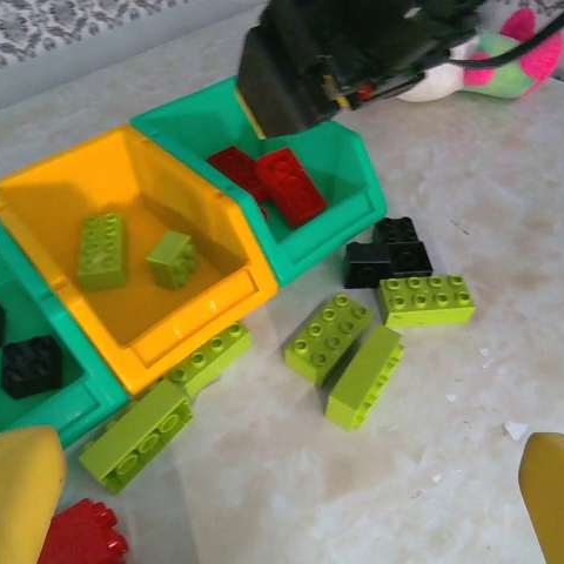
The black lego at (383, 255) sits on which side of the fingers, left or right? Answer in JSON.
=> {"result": "right"}
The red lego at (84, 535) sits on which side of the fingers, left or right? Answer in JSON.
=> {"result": "left"}
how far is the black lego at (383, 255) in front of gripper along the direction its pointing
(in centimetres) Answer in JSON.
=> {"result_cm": 24.9}
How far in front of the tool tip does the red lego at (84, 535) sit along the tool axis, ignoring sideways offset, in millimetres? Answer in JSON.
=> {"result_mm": 79}
